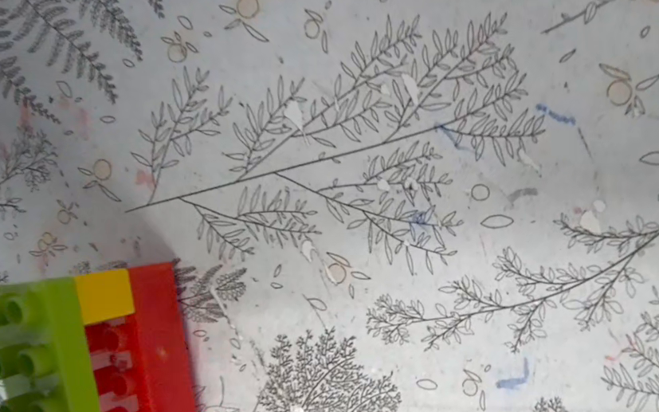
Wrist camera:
distance between the yellow bricks near [103, 292] and pixel [176, 233] (meters): 0.04
more remote of pixel [379, 289] and pixel [182, 125]: pixel [182, 125]
pixel [35, 17] depth value (meters): 0.26
farthest of pixel [593, 78] and pixel [176, 233]: pixel [176, 233]
pixel [357, 322] range from camera (meters): 0.21
the yellow bricks near [103, 292] distance from lens (meters): 0.21
